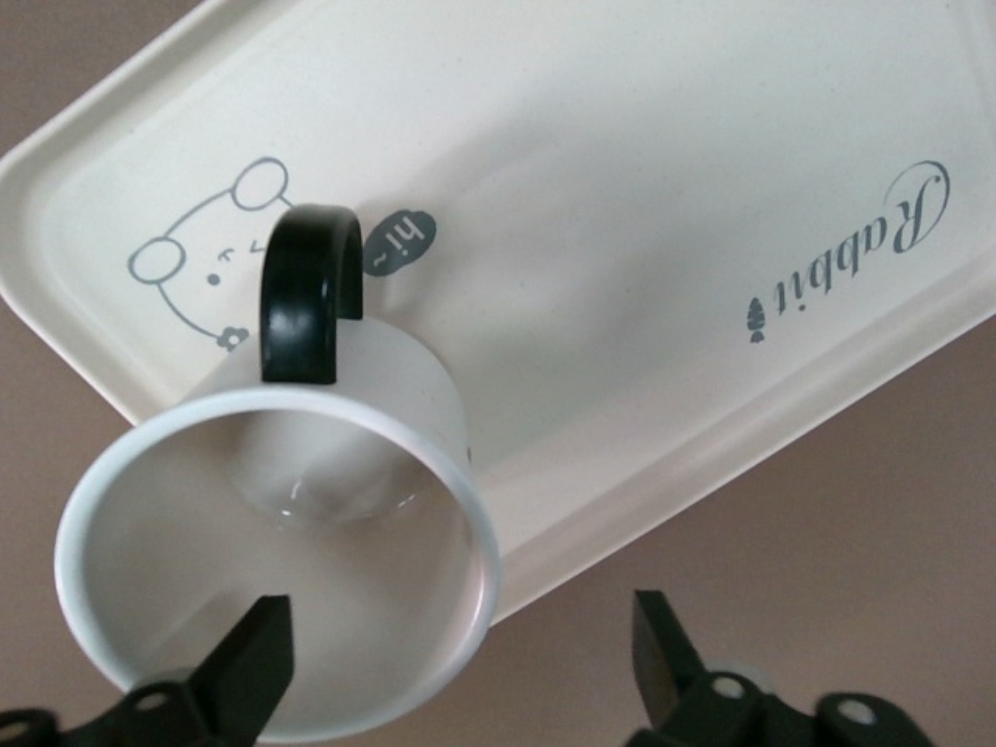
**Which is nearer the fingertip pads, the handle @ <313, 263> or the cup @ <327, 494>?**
The cup.

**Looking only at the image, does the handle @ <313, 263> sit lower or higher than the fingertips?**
Higher.

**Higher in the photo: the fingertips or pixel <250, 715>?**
The fingertips.

